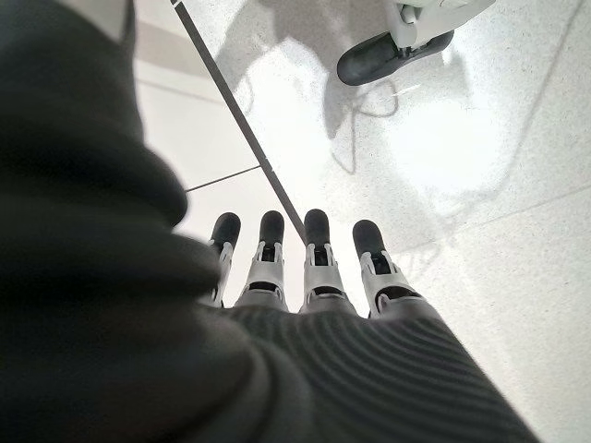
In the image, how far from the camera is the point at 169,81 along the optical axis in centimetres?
45.2

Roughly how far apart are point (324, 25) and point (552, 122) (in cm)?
41.0

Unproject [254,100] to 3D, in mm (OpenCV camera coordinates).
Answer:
(-38, -271, 602)

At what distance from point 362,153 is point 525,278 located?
378 millimetres

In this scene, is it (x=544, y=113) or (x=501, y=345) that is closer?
(x=544, y=113)

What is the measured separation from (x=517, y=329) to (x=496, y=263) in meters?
0.15

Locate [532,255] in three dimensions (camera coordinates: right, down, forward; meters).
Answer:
(0.466, 0.056, 0.488)

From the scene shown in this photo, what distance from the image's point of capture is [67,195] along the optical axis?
0.06 m

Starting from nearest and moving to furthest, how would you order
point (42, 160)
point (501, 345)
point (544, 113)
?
point (42, 160), point (544, 113), point (501, 345)

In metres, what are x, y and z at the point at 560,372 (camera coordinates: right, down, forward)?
(0.572, 0.295, 0.524)

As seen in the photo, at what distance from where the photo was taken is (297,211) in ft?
2.11

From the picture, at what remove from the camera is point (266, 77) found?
1.895ft

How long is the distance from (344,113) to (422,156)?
0.17 meters

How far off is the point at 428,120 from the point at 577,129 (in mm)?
214

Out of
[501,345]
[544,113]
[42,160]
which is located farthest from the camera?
[501,345]

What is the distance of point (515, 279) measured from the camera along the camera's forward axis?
20.05 inches

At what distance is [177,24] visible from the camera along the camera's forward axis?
0.55 m

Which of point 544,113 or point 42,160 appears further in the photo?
point 544,113

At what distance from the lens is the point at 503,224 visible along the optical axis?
0.49 metres

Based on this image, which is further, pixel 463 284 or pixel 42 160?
pixel 463 284

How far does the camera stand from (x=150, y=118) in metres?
0.38

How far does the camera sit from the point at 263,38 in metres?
0.56

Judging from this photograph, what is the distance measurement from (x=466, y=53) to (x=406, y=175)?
0.21 meters
